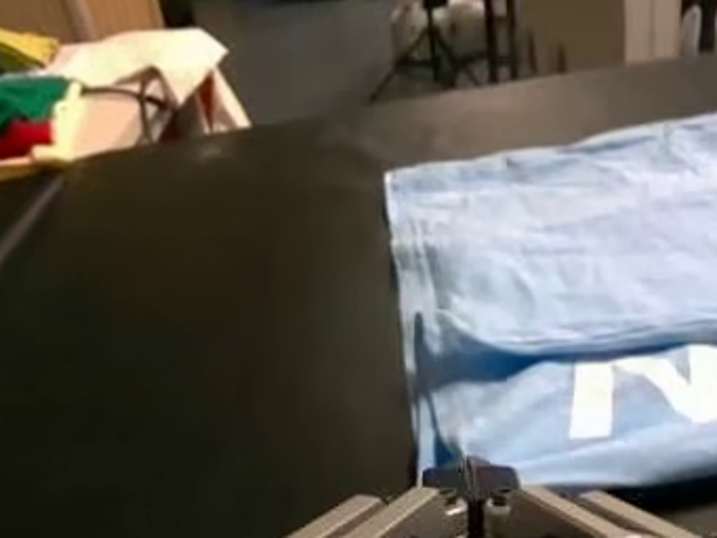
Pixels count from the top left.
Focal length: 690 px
### For the log: distance between the spot at pixel x=482, y=26 and the spot at pixel x=59, y=398 (metres)?
Around 3.63 m, point to point.

### Please tell me the depth of the spot at pixel x=59, y=398 as seen from the camera. Measure in metres.
Estimated at 0.34 m.

### Tell me how far it is between the spot at pixel x=76, y=282 and the spot at pixel x=436, y=345. Measure in metres.
0.25 m

### Please determine how far apart the spot at pixel x=478, y=364 and the spot at pixel x=593, y=11 are. Measure in metres.
Around 1.35 m, point to point.

